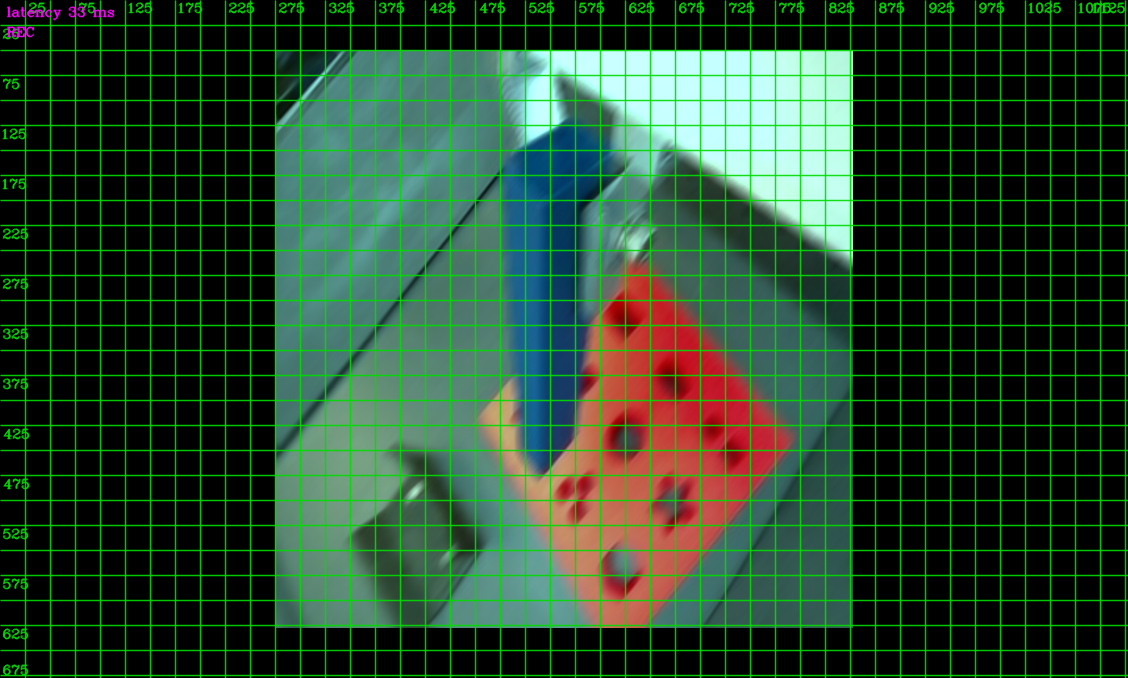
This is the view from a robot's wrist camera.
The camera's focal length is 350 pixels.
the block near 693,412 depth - 14 inches
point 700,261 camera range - 18 inches
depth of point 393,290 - 20 inches
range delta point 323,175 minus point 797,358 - 3 inches
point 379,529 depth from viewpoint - 17 inches
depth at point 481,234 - 21 inches
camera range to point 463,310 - 20 inches
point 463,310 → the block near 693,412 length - 13 inches
